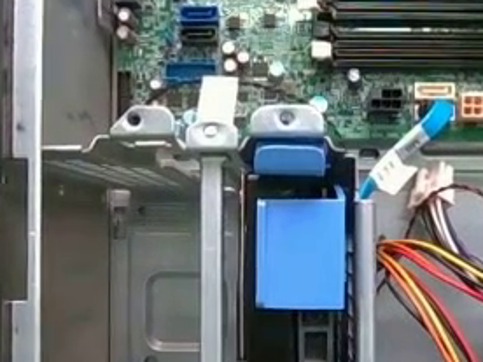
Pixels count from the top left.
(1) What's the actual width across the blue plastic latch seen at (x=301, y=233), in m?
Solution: 0.021 m.
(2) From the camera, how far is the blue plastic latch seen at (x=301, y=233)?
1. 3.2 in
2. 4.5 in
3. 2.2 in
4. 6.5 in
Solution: 4.
